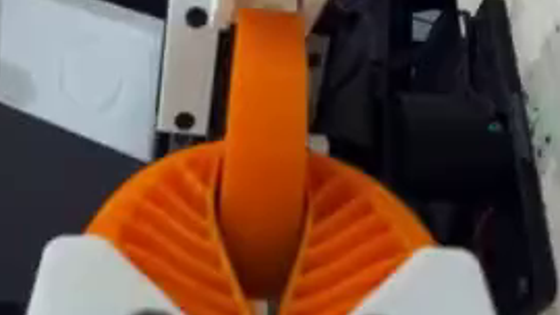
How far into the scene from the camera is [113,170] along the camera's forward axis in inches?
91.65

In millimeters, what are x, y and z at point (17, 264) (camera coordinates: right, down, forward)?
(-761, 309, 2174)

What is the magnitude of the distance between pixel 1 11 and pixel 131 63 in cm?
7.1

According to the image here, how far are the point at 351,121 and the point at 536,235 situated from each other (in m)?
0.11

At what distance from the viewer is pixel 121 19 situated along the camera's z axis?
307 mm

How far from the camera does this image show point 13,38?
12.87 inches

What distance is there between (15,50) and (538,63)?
0.920ft

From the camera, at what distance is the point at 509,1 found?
477mm

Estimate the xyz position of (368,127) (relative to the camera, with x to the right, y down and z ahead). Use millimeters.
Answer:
(48, -17, 417)

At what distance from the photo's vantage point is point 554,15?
1.360 ft

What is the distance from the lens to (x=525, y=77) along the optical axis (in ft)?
1.46

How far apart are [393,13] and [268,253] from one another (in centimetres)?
68.0

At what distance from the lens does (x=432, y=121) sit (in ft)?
1.42

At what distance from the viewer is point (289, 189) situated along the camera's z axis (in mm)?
144

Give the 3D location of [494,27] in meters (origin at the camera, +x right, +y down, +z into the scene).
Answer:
(0.132, -0.080, 0.471)

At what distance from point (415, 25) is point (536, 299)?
1.498ft

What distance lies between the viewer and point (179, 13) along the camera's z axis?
272mm
